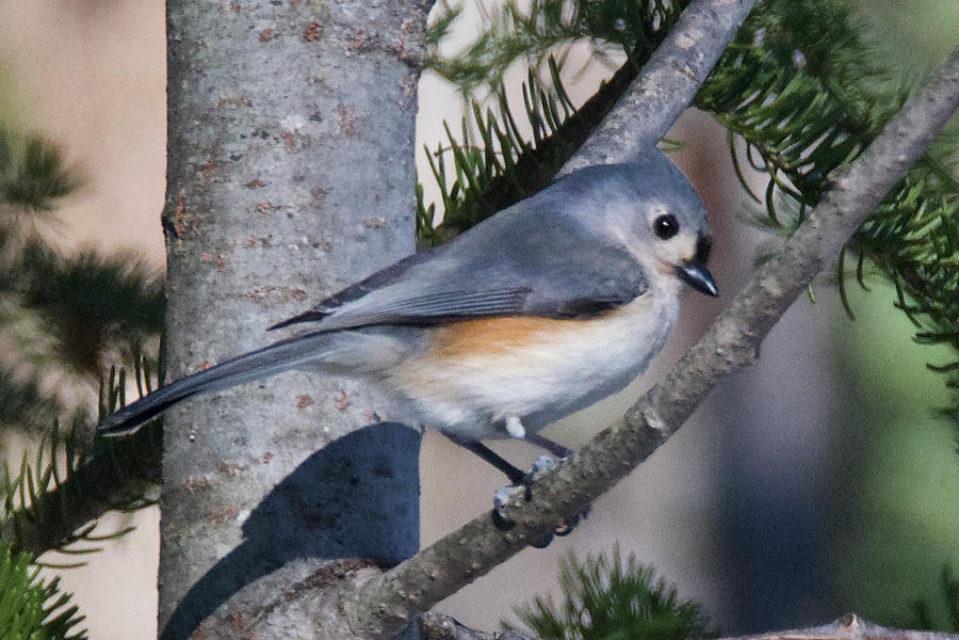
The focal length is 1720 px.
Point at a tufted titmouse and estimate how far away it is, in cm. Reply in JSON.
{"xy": [503, 310], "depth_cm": 39.4}
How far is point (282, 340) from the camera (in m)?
0.35
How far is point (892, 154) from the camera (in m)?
0.27
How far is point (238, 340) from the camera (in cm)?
35.6
